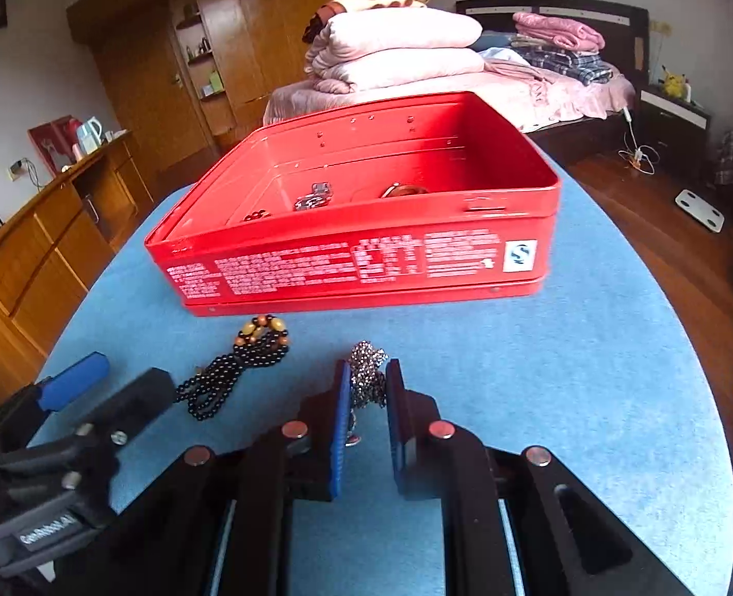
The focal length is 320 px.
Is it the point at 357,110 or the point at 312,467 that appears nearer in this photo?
the point at 312,467

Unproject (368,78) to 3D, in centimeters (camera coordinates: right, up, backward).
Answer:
(0.5, 75.6, -90.3)

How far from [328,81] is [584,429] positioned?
4.305 ft

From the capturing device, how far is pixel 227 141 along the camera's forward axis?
9.373 ft

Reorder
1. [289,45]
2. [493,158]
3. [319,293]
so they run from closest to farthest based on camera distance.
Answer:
[319,293], [493,158], [289,45]

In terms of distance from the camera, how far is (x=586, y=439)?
4.03 inches

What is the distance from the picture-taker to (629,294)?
145 millimetres

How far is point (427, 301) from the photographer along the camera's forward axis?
0.174m

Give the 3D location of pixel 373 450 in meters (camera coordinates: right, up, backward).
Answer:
(0.003, -0.065, -0.125)

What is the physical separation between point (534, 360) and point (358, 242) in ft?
0.338

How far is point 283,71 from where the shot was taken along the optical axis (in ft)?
8.452

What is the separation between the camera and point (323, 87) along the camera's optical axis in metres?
1.059

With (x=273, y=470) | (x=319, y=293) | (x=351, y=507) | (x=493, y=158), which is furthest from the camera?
(x=493, y=158)

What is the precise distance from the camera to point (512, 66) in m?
0.988

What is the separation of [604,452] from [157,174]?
13.593 ft

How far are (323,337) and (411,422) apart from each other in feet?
0.323

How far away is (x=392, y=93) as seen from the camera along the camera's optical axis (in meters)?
0.872

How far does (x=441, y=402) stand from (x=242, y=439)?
0.323ft

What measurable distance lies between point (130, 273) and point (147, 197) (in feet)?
6.695

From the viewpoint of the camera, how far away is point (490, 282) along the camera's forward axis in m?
0.160

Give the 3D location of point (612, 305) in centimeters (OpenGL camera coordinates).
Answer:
(14.3, -0.5, -14.4)

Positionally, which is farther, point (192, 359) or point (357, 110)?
point (357, 110)

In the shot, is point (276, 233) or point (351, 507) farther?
point (276, 233)
